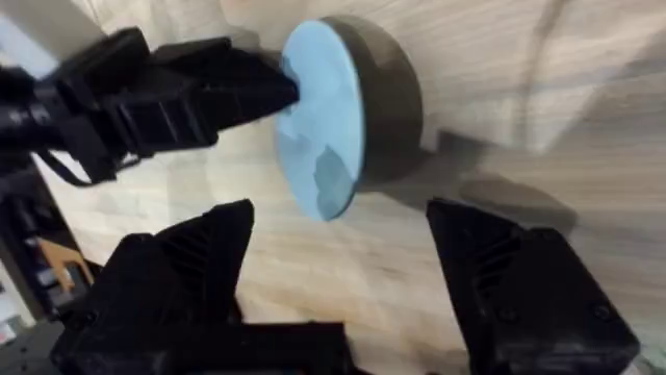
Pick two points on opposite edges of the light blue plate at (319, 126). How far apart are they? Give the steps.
Physical size ~ 11.2 cm
Edges: (320, 21), (320, 219)
Size in the image = 219 - 21 = 198 px
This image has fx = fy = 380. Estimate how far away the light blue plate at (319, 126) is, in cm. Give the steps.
Distance from the camera = focal length * physical size / size in the image = 380 * 11.2 / 198 = 21.5 cm
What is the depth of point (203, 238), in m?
0.16
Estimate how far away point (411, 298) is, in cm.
26.9
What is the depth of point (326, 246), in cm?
30.7
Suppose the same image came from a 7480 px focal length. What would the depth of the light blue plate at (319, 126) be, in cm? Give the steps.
Distance from the camera = focal length * physical size / size in the image = 7480 * 11.2 / 198 = 423.1 cm
